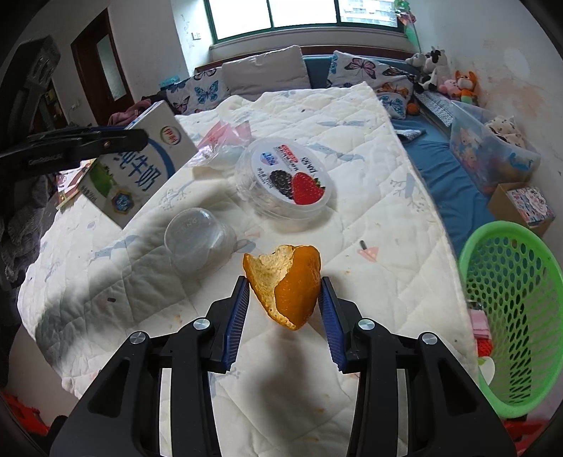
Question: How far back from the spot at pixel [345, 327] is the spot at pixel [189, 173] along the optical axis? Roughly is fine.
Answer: Roughly 9in.

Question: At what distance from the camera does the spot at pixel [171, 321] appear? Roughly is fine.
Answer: The camera is 6in from the spot at pixel [171, 321].

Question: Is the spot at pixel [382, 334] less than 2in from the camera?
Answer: No.

